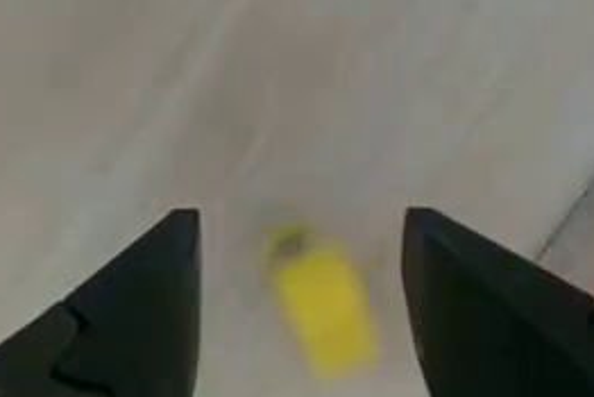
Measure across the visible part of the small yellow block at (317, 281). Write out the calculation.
Physical size ≈ 4.0 cm
Endpoints: (299, 225), (348, 373)
Apparent size = √((348 - 299)² + (373 - 225)²) = 156 px
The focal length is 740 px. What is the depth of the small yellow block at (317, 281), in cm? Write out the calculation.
Depth = focal length · physical size / apparent size = 740 · 4.0 / 156 = 19.0 cm
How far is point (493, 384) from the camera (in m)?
0.077
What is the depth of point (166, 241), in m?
0.092
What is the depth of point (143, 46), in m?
0.180
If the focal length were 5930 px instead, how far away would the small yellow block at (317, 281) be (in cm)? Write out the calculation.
Depth = focal length · physical size / apparent size = 5930 · 4.0 / 156 = 152.1 cm
